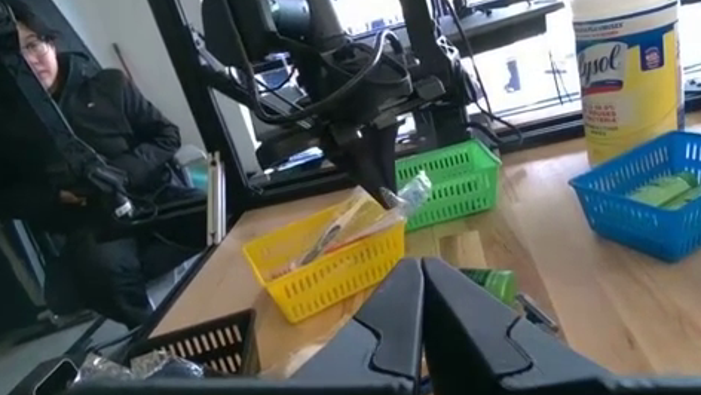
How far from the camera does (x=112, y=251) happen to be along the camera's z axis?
1486 mm

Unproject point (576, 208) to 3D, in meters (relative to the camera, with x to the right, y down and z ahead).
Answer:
(0.243, 0.012, 0.500)

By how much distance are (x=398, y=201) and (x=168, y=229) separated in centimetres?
56.0

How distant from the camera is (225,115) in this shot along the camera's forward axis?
759 mm

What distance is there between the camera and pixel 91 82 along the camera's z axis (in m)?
1.61

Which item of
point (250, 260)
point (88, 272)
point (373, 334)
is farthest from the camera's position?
point (88, 272)

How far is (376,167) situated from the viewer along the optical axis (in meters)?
0.43

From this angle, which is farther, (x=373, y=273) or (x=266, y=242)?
(x=266, y=242)

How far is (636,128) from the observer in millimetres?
498

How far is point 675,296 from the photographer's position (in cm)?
33.8

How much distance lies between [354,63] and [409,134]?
1.259 ft

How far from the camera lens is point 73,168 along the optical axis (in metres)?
0.81

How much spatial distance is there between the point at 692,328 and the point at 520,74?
2959mm

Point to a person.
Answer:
(61, 147)

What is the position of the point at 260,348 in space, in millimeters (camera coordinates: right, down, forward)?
(-80, 135, 437)

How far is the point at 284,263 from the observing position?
21.28 inches

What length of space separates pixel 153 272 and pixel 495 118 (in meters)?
1.27

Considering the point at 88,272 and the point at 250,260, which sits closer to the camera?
the point at 250,260
